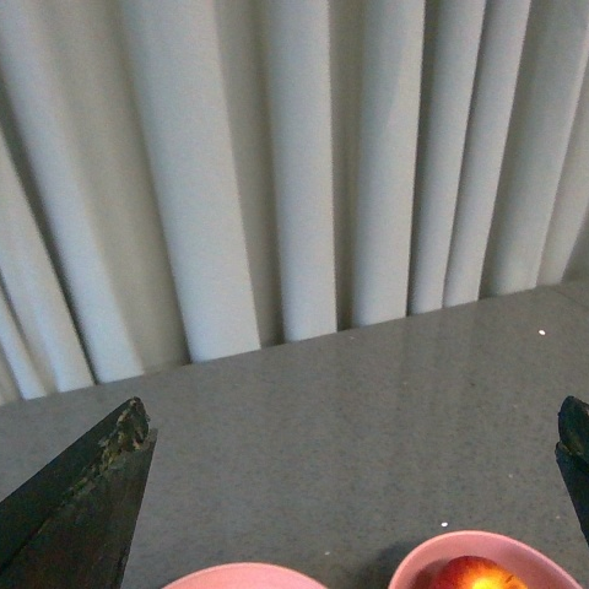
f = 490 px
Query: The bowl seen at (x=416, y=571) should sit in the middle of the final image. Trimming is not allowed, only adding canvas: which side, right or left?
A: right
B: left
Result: A
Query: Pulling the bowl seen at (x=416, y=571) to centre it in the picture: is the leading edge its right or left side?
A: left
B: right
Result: A
